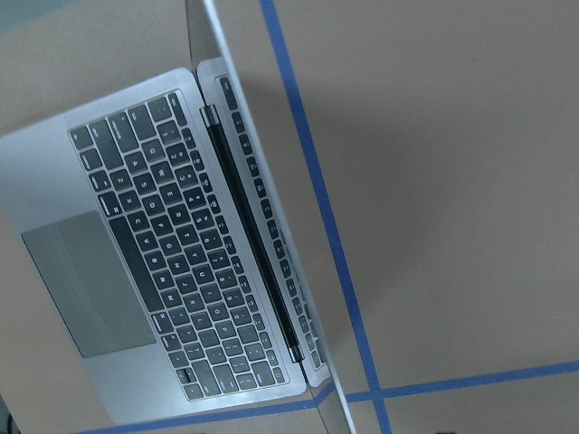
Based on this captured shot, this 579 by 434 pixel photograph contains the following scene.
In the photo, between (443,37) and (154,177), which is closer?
(443,37)

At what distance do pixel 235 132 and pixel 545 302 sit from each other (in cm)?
29.1

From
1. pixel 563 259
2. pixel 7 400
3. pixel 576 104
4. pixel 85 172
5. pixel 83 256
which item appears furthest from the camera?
pixel 7 400

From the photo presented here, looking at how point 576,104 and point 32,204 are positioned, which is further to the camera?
point 32,204

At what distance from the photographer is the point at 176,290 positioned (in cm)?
38.3

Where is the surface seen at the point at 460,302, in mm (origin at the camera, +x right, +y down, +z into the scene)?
(145, 71, 356)

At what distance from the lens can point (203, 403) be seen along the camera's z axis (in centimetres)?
41.9

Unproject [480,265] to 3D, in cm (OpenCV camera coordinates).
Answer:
(15.7, 3.8, 34.5)

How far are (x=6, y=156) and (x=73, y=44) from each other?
11.9 cm

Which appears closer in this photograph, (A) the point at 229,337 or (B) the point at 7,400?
(A) the point at 229,337

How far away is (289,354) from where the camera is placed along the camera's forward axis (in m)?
0.39

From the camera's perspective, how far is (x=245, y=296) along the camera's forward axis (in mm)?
376

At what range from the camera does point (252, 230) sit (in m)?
0.36

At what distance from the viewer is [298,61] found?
320mm

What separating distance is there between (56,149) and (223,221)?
0.16m

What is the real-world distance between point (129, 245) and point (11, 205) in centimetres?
11.9

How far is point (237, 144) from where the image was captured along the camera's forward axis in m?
0.34

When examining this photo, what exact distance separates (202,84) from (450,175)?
208 mm

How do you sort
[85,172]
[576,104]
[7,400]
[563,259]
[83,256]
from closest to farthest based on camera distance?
[576,104] < [563,259] < [85,172] < [83,256] < [7,400]

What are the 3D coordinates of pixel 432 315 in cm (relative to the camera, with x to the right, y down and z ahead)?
(12.4, 8.4, 36.4)

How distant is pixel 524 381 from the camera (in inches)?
14.50

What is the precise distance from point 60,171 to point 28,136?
1.58 inches

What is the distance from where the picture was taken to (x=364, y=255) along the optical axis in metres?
0.36
